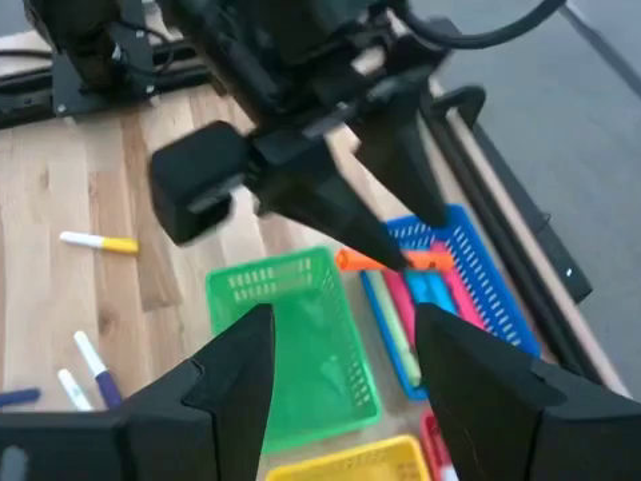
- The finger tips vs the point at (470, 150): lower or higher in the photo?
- Lower.
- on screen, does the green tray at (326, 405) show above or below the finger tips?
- Below.
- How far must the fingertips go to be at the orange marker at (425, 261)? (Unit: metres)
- 0.299 m.
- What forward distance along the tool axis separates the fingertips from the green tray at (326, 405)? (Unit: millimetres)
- 208 mm.
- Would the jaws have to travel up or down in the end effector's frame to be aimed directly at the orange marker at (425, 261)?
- Down.
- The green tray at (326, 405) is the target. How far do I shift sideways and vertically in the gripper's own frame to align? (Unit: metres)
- Right: 0.010 m, then down: 0.211 m.
